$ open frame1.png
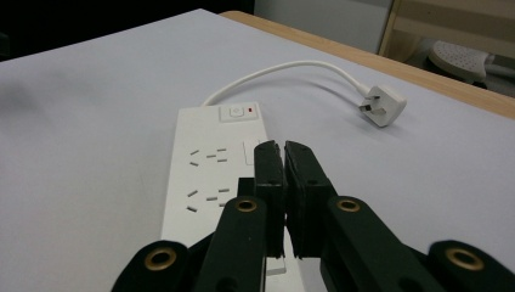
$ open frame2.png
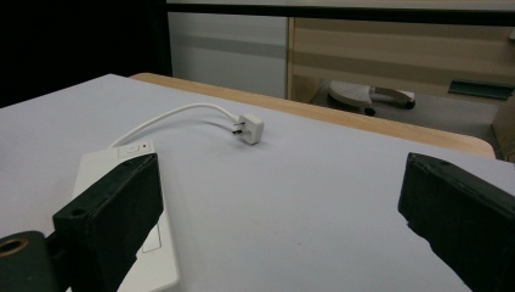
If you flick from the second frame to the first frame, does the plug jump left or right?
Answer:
right
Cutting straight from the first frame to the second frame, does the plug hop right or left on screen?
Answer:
left
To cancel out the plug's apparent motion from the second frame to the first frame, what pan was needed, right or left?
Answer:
right
